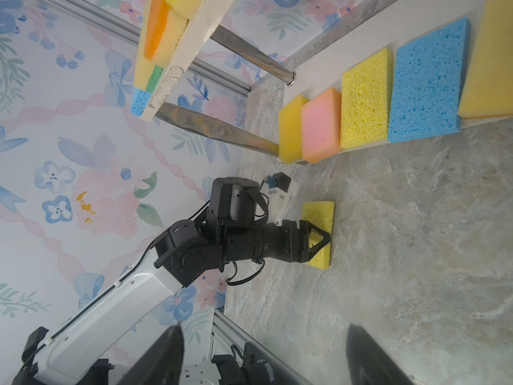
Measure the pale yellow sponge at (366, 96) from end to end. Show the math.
True size ≈ 12.6 cm
Edges: (365, 143), (368, 58)
Size in the image = √((368 - 365)² + (143 - 58)²) = 85 px
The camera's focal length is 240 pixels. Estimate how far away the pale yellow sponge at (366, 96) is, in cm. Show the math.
Depth = focal length · true size / size in the image = 240 · 12.6 / 85 = 35.6 cm
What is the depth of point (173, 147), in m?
0.750
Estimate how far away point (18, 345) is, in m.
0.540
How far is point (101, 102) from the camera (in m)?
0.643
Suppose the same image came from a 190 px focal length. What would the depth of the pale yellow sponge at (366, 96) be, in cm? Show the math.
Depth = focal length · true size / size in the image = 190 · 12.6 / 85 = 28.2 cm
